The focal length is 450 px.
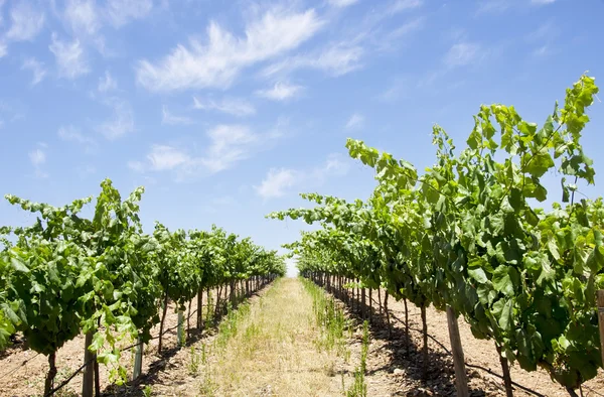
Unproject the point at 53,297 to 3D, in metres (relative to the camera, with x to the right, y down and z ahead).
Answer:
(-2.27, 0.91, 4.08)

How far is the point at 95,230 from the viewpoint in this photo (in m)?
5.28

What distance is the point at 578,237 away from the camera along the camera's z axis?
94.4 inches

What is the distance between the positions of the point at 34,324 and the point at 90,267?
76cm

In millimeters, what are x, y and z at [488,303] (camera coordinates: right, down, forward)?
(1326, 747, 3166)

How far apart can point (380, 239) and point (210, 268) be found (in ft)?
26.0

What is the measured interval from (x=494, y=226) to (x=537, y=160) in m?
0.56

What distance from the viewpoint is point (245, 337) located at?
10.0 metres

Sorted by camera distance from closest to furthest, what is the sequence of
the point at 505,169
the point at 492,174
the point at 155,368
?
the point at 505,169 < the point at 492,174 < the point at 155,368

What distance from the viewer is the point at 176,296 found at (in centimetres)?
1033

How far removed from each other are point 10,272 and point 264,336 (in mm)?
7015

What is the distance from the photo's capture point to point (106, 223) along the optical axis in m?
5.03

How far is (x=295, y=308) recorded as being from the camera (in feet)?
56.6

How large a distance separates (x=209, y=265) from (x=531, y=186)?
1145cm

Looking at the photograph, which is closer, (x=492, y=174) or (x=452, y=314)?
(x=492, y=174)

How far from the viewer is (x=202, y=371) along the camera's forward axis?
806 cm

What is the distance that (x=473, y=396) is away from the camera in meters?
5.88

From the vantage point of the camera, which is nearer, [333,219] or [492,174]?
[492,174]

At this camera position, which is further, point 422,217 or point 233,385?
point 233,385

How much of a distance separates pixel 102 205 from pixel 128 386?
3257 mm

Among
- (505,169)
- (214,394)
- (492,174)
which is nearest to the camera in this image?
(505,169)

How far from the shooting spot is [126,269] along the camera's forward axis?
4.78 metres

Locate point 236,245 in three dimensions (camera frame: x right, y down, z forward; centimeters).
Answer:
(-274, 195, 1855)
